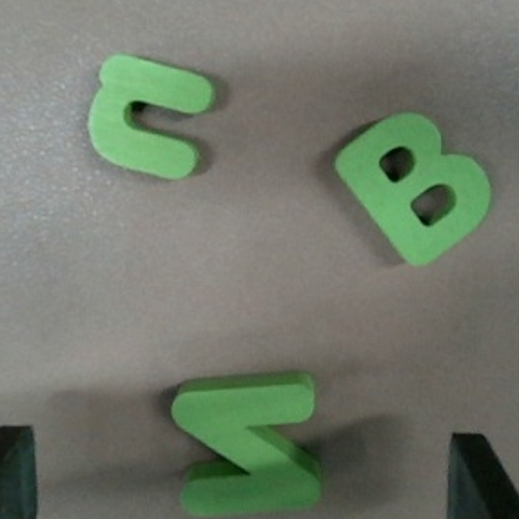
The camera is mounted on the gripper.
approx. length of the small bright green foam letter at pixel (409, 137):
3.1 centimetres
